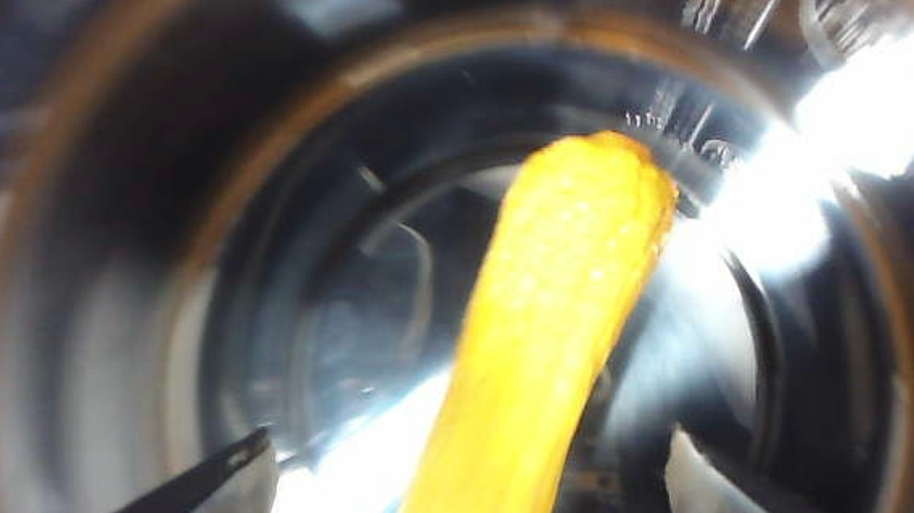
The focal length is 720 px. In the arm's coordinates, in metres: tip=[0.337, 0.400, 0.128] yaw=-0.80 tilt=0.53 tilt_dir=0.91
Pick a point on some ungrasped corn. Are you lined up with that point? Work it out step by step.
Ungrasped corn: pixel (531, 391)
Spot straight below the gripper: (478, 445)
Offset right in the image ~ 0.010 m
Offset up in the image ~ 0.011 m
Image right, in the arm's axes = (cos(yaw), sin(yaw)) = (cos(-0.80), sin(-0.80)) = (0.697, -0.717)
Image up, in the arm's axes = (-sin(yaw), cos(yaw)) = (0.717, 0.697)
Move = offset right * image right + offset up * image up = 0.010 * (0.697, -0.717) + 0.011 * (0.717, 0.697) = (0.015, 0.000) m
New position = tip + move = (0.337, 0.400) + (0.015, 0.000) = (0.352, 0.400) m
Distance to move = sqrt(0.015**2 + 0.000**2) = 0.015 m
Lined up (within 0.02 m)? 0.015 < 0.02, so yes
